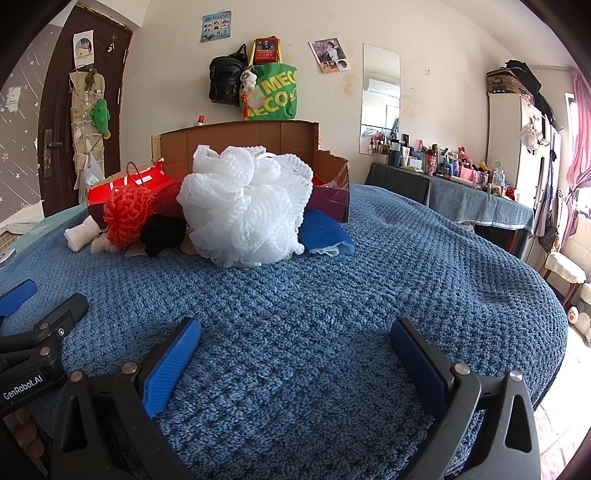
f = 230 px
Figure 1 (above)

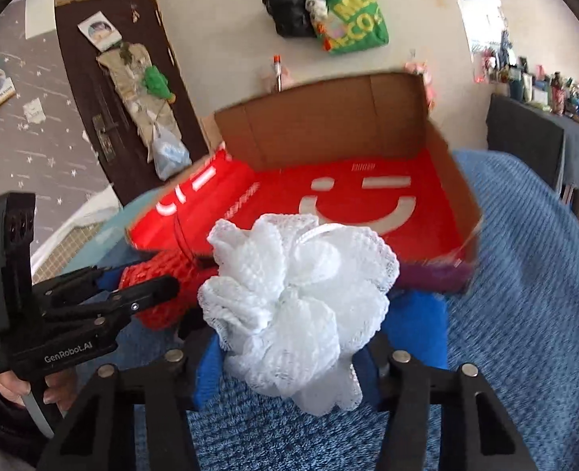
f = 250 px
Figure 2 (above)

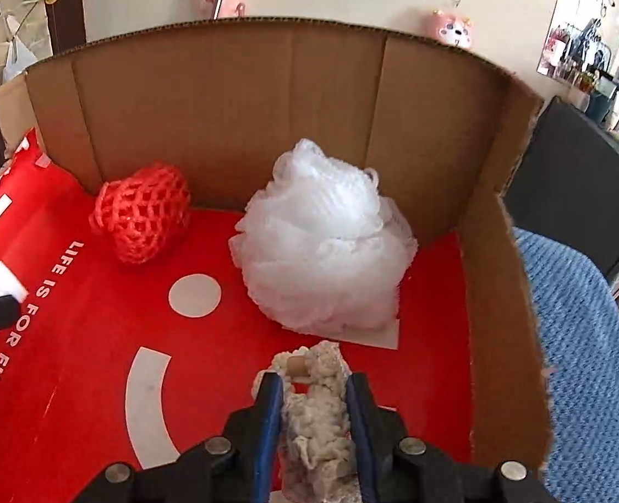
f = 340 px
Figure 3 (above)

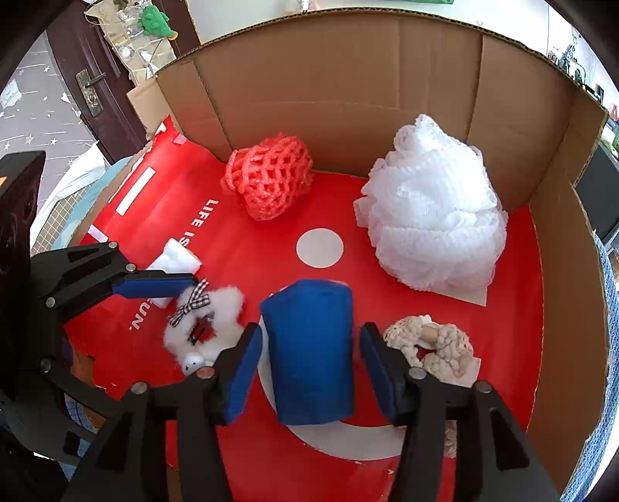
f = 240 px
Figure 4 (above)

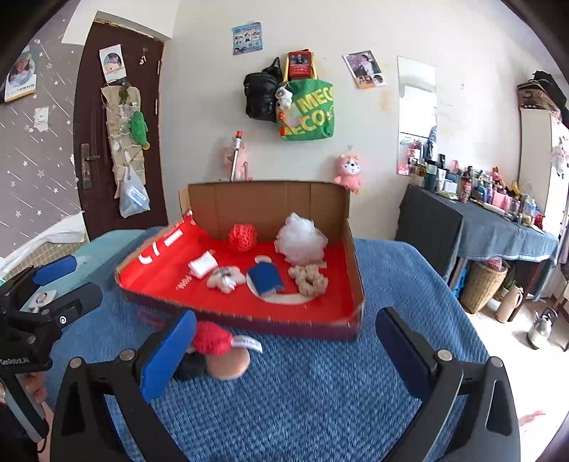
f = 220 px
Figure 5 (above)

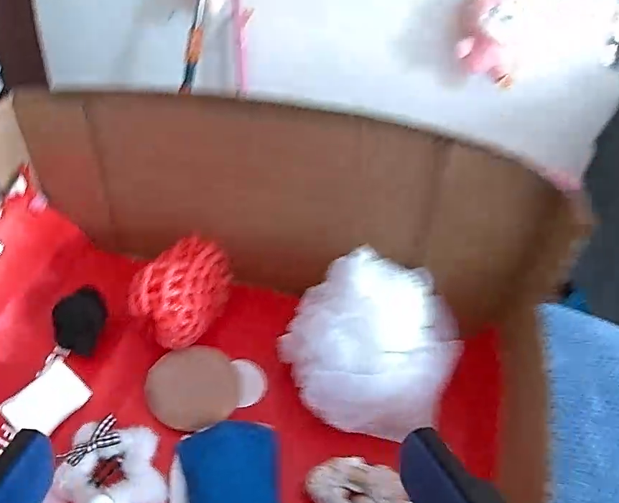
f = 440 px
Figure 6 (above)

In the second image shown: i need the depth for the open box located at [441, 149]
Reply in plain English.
The distance from the camera to the open box located at [441, 149] is 19.5 cm.
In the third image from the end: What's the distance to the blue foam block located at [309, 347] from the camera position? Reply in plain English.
The camera depth at the blue foam block located at [309, 347] is 11.4 cm.
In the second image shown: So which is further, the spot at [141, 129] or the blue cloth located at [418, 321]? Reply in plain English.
Out of the spot at [141, 129] and the blue cloth located at [418, 321], the one further from the camera is the spot at [141, 129].
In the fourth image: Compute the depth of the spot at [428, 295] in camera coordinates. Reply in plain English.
The spot at [428, 295] sits 13.3 cm from the camera.
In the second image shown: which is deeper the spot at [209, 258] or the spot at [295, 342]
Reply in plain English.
Of the spot at [209, 258] and the spot at [295, 342], the more remote from the camera is the spot at [209, 258].
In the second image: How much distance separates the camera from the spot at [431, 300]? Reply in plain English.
The distance from the camera to the spot at [431, 300] comes out to 14.1 cm.
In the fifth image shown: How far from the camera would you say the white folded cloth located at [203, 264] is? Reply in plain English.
The white folded cloth located at [203, 264] appears at a camera distance of 36.6 cm.
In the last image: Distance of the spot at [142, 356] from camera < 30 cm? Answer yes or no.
Yes.
